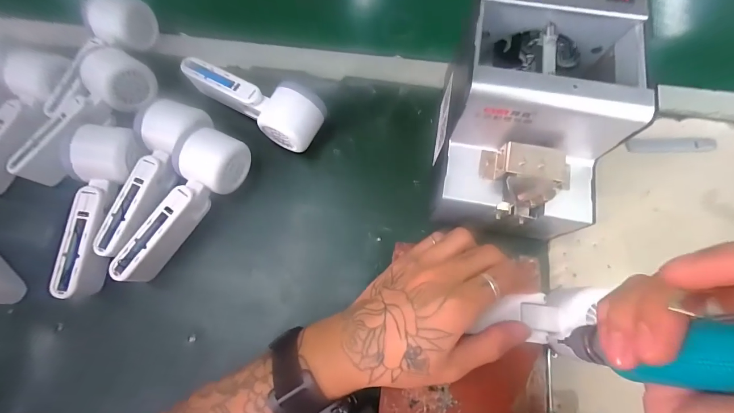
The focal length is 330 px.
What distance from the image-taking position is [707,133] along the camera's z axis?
0.36m

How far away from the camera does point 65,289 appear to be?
291mm

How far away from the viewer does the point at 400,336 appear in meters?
0.23

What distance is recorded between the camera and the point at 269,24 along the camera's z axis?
0.48 m

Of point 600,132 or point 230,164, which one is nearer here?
point 600,132

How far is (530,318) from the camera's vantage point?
0.27 metres

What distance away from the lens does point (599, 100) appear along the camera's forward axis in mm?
218

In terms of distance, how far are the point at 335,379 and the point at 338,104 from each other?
0.27m

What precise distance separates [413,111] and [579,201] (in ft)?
0.65

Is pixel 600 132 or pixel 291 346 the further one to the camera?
pixel 600 132

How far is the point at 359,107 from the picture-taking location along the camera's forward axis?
0.38m

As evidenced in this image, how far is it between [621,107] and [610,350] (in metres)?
0.16

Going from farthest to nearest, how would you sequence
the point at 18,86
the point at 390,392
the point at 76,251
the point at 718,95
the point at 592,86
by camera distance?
the point at 718,95 > the point at 18,86 > the point at 76,251 > the point at 390,392 > the point at 592,86

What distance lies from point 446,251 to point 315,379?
13.3cm

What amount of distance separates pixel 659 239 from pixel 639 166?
0.08m

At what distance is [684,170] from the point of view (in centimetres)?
35.7

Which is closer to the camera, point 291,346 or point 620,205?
point 291,346

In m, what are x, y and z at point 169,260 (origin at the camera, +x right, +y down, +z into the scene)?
(-0.199, 0.054, 0.333)

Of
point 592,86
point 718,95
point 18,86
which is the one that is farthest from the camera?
point 718,95

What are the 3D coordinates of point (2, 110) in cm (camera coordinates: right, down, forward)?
(-36.3, -9.6, 32.9)

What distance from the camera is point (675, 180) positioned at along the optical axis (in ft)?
1.16

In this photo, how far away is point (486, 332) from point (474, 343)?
0.01 meters

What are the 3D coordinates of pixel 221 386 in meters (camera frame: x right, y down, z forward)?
(-0.108, 0.134, 0.247)
